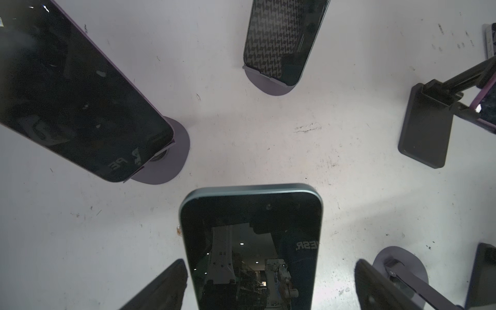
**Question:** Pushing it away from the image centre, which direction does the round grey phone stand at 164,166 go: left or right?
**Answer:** Left.

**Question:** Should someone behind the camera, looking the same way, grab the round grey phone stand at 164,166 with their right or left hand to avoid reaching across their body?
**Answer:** Left.

